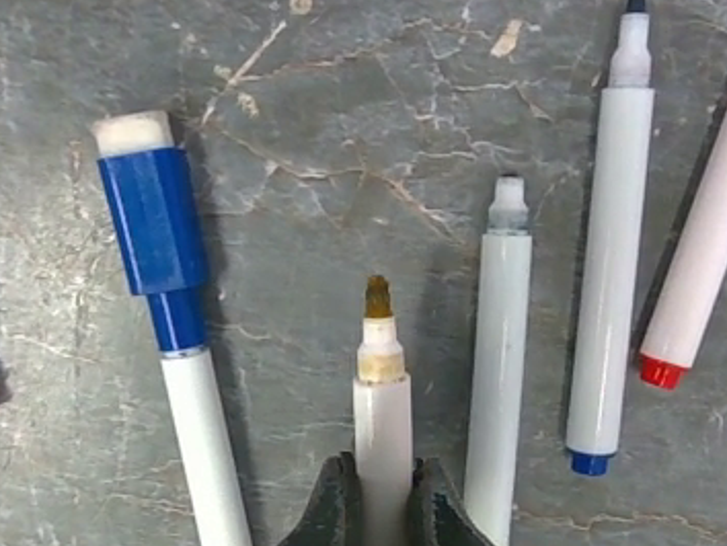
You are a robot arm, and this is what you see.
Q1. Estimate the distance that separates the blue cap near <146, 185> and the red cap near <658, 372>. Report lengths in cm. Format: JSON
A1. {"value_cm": 9.7}

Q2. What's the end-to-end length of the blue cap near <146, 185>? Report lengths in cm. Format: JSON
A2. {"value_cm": 3.3}

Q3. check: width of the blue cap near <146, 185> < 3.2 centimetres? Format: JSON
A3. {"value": true}

